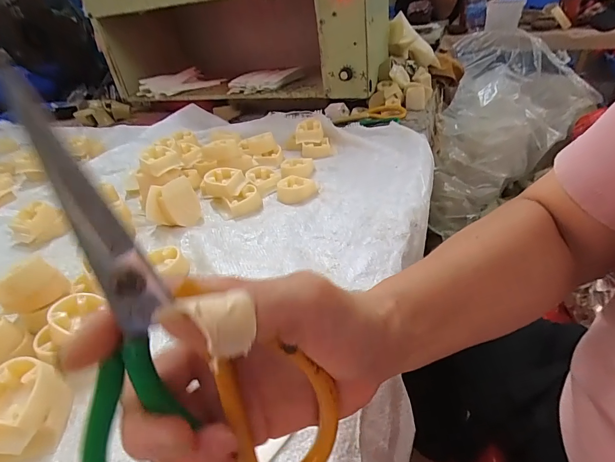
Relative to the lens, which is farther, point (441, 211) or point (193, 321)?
point (441, 211)

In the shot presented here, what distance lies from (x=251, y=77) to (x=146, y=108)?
0.376 metres

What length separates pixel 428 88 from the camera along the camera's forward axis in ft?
2.691

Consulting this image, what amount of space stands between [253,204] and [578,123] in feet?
3.802

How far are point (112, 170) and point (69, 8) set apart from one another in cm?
101.4

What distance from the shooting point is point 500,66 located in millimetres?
1199

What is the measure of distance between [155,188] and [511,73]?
1195mm

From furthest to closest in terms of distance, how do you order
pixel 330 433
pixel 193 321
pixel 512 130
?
pixel 512 130
pixel 330 433
pixel 193 321

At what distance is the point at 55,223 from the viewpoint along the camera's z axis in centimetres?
52.0

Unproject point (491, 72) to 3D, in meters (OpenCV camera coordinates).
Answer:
(0.610, -0.524, 1.212)

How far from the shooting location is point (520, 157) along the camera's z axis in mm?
1133

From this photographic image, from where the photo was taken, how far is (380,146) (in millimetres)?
630

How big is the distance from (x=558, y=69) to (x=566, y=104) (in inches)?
4.78

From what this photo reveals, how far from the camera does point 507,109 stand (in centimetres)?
113.0

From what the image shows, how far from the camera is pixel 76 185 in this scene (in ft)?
0.411

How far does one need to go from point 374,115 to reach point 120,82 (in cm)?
71.7

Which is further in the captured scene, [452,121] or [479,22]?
[479,22]

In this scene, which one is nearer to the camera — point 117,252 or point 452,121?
point 117,252

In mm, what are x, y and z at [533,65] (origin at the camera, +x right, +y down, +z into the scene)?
(716, -523, 1159)

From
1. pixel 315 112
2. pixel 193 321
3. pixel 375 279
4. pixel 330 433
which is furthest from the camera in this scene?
pixel 315 112

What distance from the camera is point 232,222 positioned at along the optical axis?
0.492 m

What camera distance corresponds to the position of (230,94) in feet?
2.934

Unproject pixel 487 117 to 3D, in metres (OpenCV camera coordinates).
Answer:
(0.557, -0.352, 1.135)
